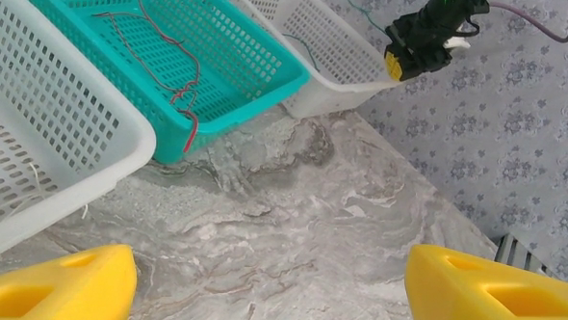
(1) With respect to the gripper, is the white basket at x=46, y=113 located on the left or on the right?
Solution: left
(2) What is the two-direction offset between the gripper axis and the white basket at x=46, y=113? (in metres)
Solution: 0.214 m left, 0.075 m down
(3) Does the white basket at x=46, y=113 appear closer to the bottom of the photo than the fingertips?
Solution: no
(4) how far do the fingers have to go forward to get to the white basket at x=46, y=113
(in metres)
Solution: roughly 0.259 m
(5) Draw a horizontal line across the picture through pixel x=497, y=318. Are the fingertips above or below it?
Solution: above
